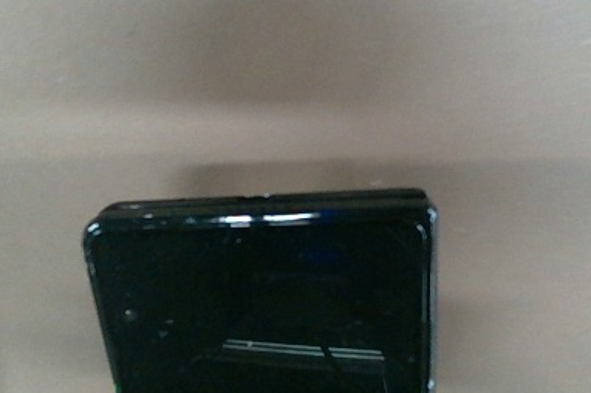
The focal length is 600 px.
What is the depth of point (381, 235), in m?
0.118
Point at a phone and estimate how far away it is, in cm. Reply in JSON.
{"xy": [268, 319], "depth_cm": 12.6}
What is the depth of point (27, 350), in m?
0.196
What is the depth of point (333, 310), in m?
0.124
